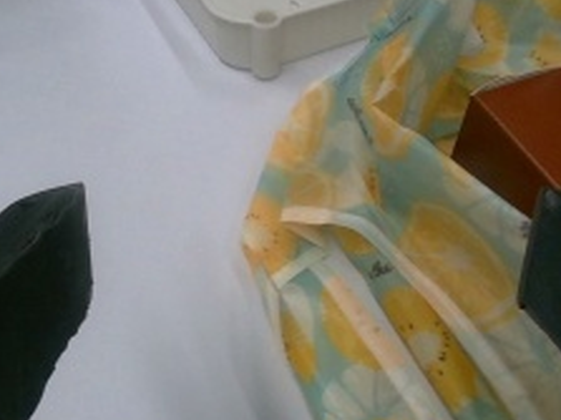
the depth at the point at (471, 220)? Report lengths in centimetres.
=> Roughly 17.8 cm from the viewpoint.
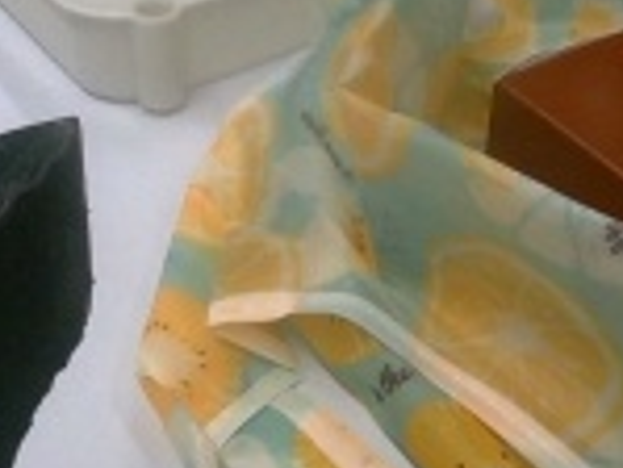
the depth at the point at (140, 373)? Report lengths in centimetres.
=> Roughly 21.5 cm from the viewpoint.
